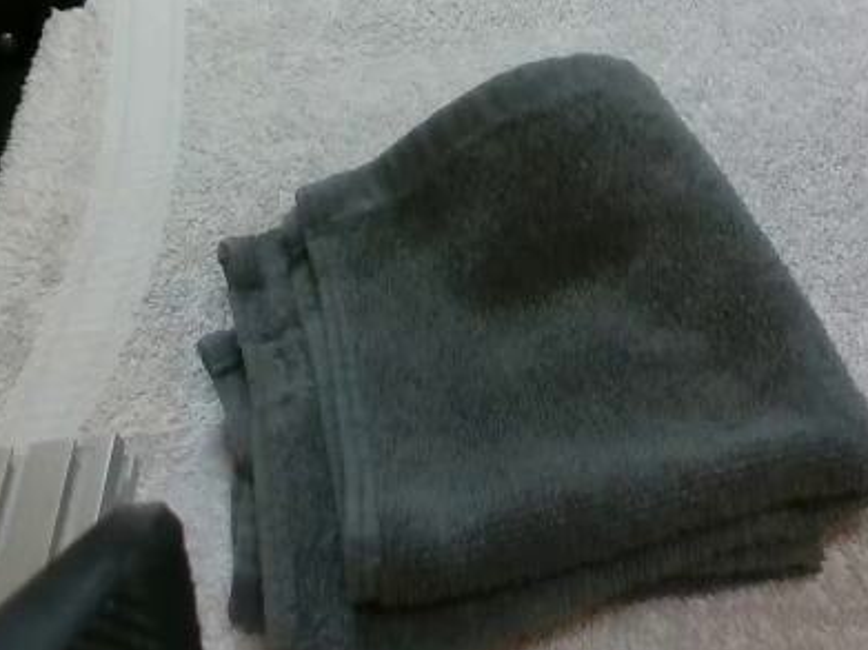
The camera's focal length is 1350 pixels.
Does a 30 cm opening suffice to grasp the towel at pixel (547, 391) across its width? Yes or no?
Yes.
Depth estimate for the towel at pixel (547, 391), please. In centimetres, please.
33.1 cm.
